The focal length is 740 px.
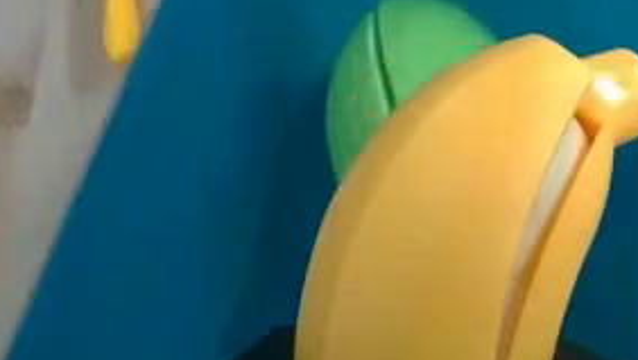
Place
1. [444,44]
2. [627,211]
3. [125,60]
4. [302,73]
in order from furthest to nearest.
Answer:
[125,60]
[302,73]
[627,211]
[444,44]

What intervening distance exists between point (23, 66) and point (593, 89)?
0.217m

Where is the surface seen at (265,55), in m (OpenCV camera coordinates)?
(-0.014, -0.034, 0.209)

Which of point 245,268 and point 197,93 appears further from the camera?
point 245,268

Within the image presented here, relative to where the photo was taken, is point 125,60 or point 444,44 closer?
point 444,44

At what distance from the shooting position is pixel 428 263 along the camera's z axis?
7.8 centimetres

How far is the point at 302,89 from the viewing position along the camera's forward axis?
0.224 meters

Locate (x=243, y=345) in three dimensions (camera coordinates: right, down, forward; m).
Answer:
(-0.020, 0.043, 0.192)

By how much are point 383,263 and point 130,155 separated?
0.089 m

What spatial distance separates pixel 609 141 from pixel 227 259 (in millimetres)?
126

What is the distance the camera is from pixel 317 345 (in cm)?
8.0

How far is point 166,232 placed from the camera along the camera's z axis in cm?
16.9

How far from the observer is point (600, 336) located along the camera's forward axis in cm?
17.2

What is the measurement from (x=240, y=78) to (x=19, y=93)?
0.098 metres

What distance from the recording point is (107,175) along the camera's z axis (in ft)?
0.485

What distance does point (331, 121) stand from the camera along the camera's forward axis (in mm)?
178

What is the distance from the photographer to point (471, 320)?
7.7 centimetres

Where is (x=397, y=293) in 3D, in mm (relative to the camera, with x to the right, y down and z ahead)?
(8, 12, 78)

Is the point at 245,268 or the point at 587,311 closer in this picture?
the point at 587,311

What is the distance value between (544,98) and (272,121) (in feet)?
0.448

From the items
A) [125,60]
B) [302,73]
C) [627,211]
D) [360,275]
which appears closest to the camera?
[360,275]

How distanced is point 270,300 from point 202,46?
67 millimetres

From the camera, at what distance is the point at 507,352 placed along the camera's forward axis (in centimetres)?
8.0
